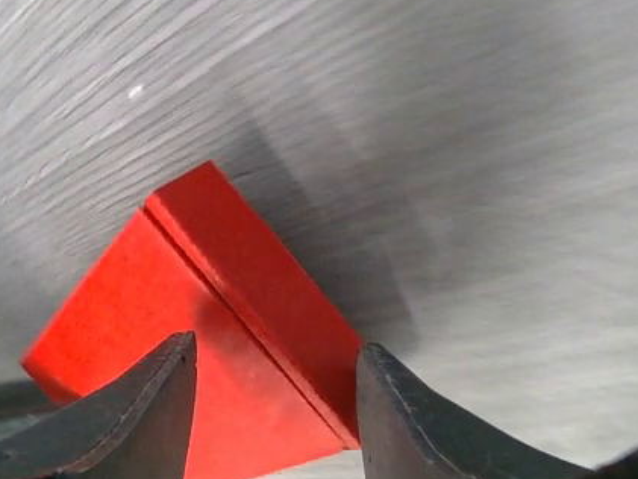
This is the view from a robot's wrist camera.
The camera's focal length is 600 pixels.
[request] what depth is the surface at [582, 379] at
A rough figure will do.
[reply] Around 0.16 m
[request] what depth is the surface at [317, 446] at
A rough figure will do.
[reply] Around 0.15 m
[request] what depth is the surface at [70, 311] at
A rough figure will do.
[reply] Around 0.18 m
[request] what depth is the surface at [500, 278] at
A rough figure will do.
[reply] Around 0.16 m
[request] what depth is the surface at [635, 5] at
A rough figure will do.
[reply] Around 0.12 m
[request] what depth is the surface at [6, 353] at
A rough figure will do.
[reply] Around 0.28 m
